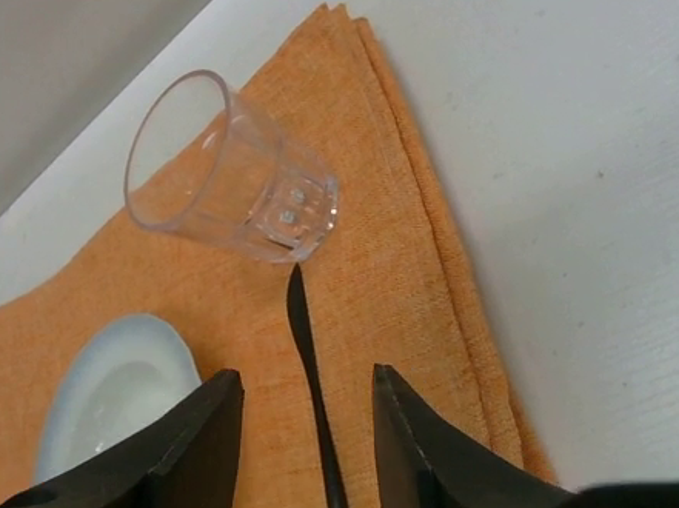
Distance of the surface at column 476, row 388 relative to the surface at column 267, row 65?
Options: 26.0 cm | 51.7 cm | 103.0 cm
26.0 cm
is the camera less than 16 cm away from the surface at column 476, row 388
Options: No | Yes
No
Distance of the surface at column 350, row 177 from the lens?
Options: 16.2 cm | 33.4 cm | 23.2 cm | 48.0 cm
33.4 cm
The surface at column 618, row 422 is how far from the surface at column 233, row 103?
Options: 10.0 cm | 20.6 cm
20.6 cm
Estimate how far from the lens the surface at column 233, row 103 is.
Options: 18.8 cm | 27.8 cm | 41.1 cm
27.8 cm
